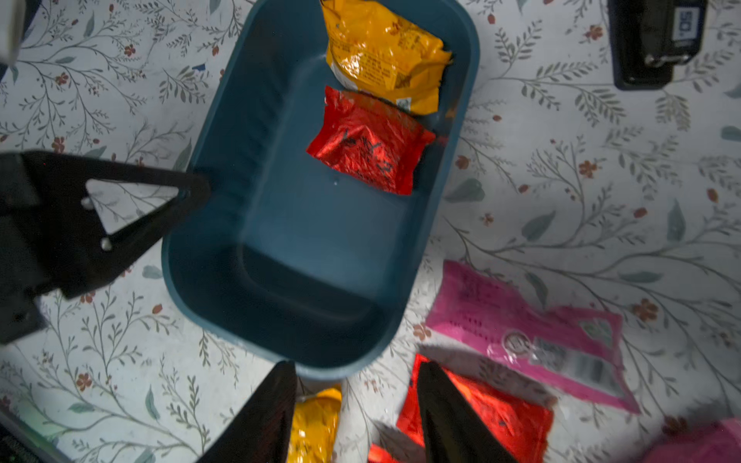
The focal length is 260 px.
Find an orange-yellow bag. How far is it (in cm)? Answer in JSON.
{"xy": [387, 58], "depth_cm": 18.9}
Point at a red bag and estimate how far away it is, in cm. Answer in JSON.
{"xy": [371, 140], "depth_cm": 18.6}
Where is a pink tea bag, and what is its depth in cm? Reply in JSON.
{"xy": [559, 344], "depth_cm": 15.2}
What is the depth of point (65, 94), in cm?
29.7
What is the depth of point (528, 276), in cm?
20.8
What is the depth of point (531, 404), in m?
0.18
